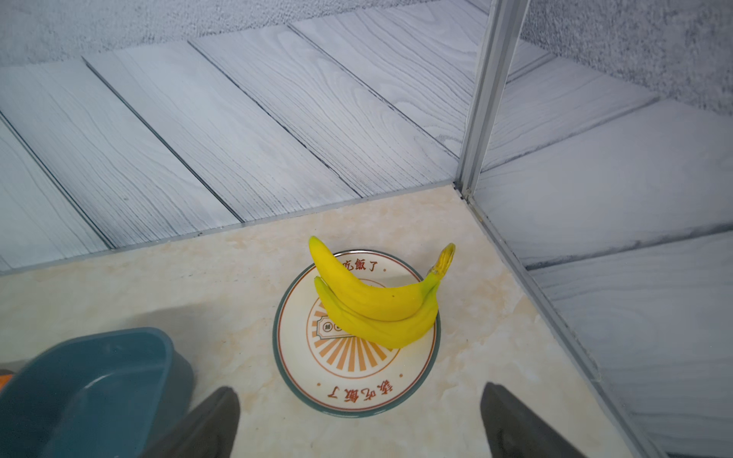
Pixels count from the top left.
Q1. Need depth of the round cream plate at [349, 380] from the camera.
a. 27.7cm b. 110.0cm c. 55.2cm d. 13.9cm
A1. a. 27.7cm

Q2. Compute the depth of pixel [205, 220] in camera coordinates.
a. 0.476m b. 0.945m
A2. a. 0.476m

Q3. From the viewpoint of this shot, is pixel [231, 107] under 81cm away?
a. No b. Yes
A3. b. Yes

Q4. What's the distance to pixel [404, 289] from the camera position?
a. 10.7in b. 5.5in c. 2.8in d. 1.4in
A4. a. 10.7in

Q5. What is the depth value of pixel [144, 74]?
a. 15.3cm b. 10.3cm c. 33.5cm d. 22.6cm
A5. c. 33.5cm

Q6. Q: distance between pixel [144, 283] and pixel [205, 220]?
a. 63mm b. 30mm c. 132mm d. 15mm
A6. c. 132mm

